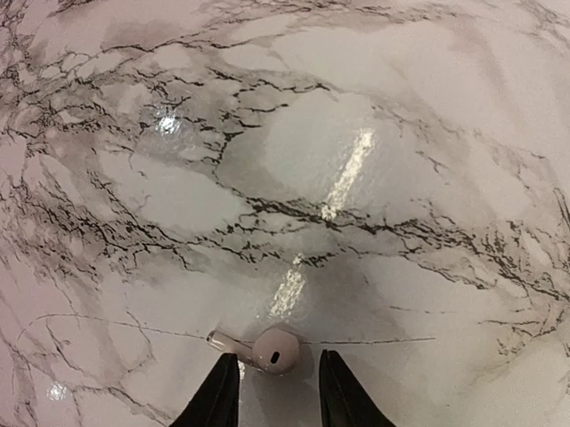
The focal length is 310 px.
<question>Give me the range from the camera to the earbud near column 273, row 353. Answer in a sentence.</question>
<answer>It's roughly 9.7 cm from the lens.</answer>
